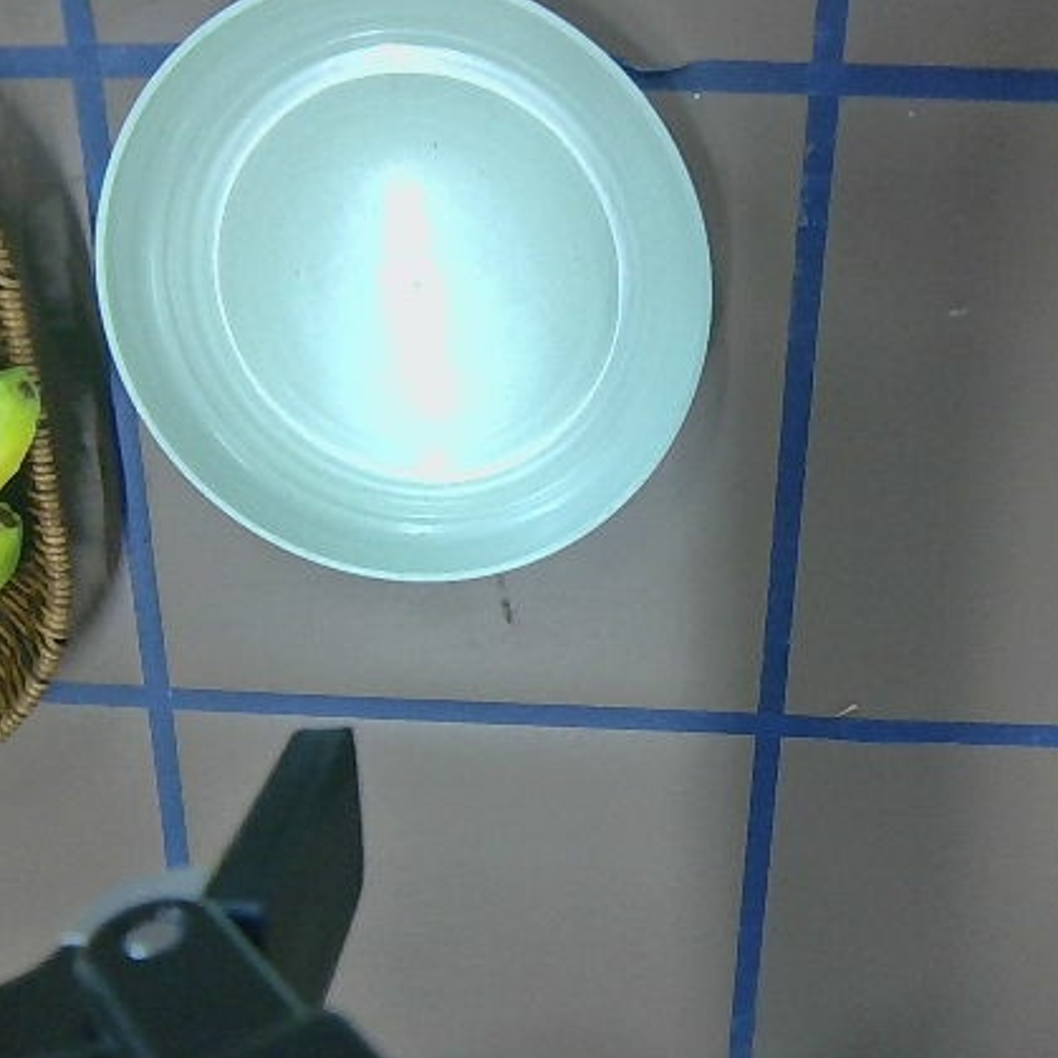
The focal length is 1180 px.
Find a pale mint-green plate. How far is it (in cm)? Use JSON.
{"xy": [407, 273], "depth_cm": 39.2}
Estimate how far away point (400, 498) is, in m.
0.412
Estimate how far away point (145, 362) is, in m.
0.387
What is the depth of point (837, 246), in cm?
39.0
